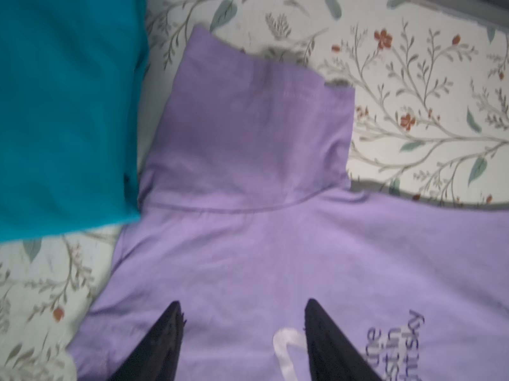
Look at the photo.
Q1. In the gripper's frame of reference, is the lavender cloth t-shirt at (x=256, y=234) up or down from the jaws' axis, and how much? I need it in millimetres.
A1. Down 28 mm

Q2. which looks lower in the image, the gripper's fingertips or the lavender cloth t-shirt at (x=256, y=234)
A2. The gripper's fingertips

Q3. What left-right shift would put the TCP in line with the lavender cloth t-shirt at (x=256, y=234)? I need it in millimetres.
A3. Right 14 mm

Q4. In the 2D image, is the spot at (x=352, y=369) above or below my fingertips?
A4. Below

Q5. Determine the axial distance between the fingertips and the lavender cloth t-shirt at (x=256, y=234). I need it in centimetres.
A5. 8.8 cm

